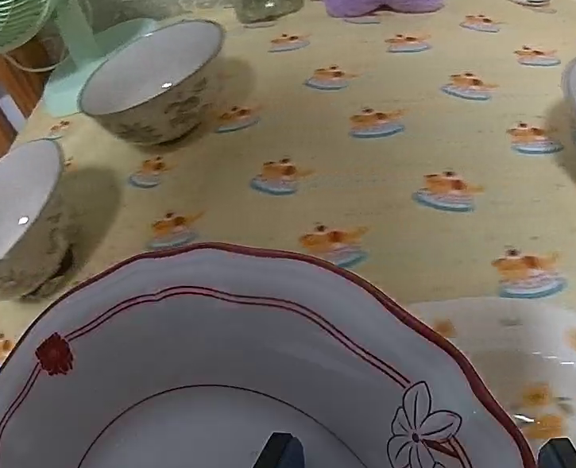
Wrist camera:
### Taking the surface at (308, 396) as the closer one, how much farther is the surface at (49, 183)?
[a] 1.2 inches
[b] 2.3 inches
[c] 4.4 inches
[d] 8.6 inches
d

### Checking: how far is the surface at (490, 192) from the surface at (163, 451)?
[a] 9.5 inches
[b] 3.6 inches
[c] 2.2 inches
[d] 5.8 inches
a

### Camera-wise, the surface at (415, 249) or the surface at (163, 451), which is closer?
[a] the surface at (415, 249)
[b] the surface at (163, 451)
b

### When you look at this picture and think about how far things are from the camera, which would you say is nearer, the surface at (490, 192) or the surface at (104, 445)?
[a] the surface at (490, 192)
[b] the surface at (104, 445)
b

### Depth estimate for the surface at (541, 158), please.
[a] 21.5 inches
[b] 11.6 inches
b

